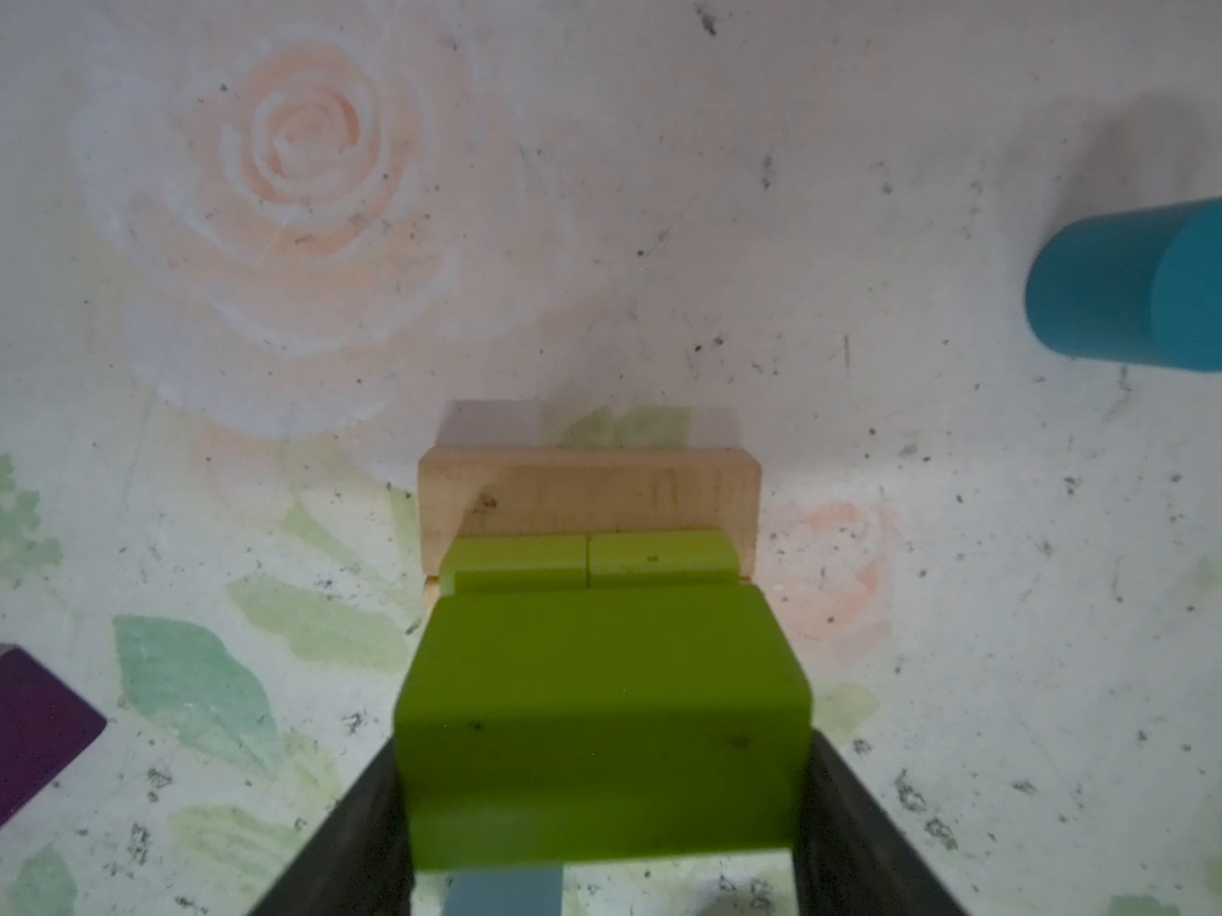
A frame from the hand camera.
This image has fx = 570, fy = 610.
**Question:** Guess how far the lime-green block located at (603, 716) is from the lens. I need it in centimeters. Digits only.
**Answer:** 8.0

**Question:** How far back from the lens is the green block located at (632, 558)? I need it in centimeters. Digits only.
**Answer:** 11.4

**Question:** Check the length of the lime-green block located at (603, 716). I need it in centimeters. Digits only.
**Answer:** 5.9

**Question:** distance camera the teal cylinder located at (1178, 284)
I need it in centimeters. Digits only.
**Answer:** 10.3

